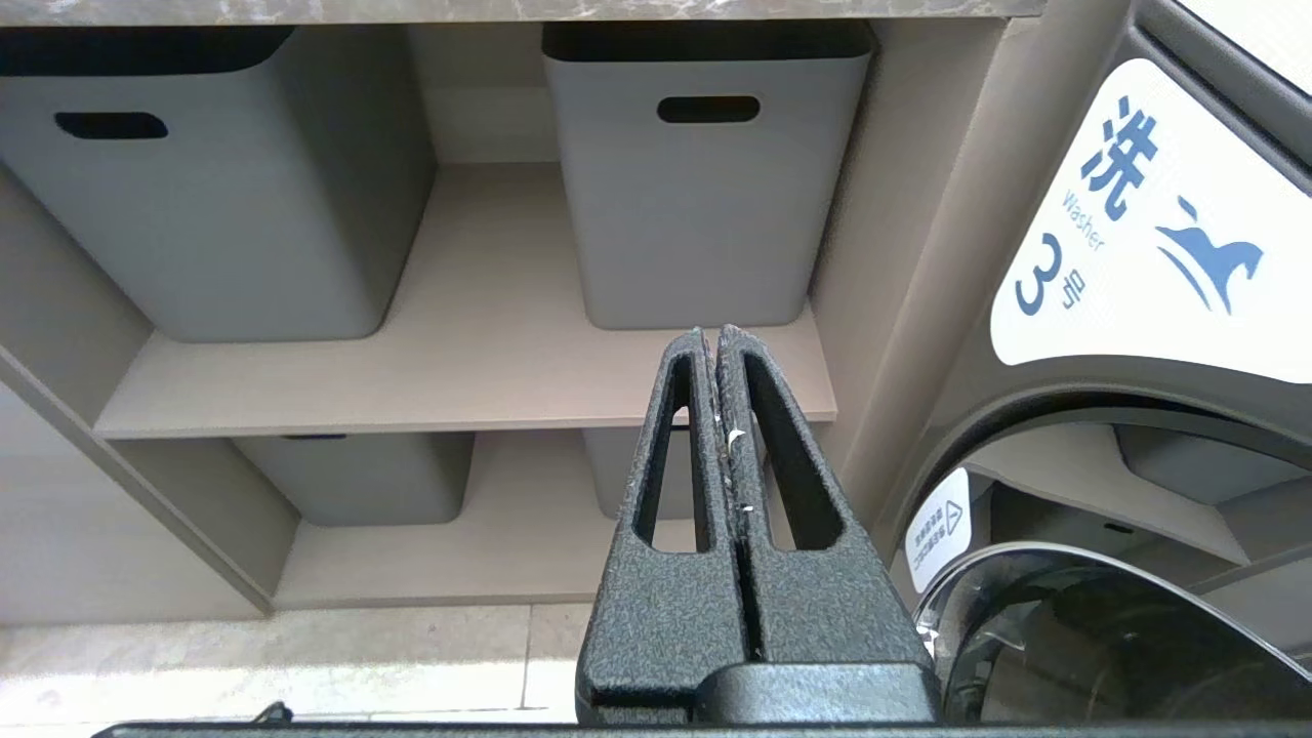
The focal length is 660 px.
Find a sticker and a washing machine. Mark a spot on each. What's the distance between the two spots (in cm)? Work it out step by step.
Sticker: at (1159, 273), depth ≈ 23.4 cm
Washing machine: at (1113, 442), depth ≈ 27.7 cm
Gap in the image plane ≈ 6.7 cm
Depth gap = 27.7 - 23.4 = 4.3 cm
Straight-line distance = √(gap in the image plane² + depth gap²) = √(6.7² + 4.3²) = 8.0 cm
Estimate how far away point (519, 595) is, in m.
0.941
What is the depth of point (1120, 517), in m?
0.275
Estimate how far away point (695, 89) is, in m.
0.494
